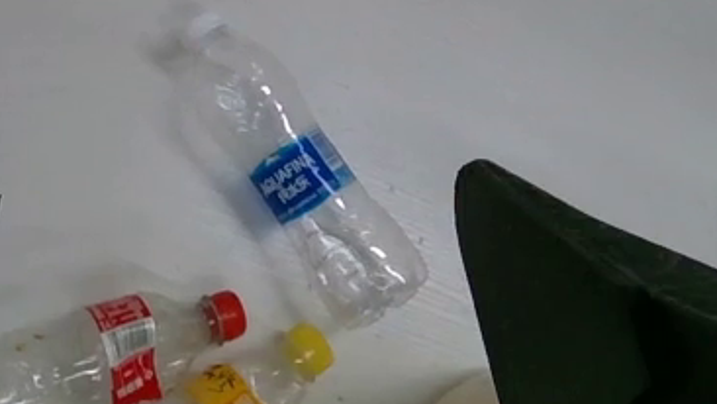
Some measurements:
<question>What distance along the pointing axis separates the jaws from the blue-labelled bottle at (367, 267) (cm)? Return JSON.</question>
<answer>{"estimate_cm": 14.2}</answer>
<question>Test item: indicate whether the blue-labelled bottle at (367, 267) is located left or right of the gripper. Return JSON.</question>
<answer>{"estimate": "right"}</answer>
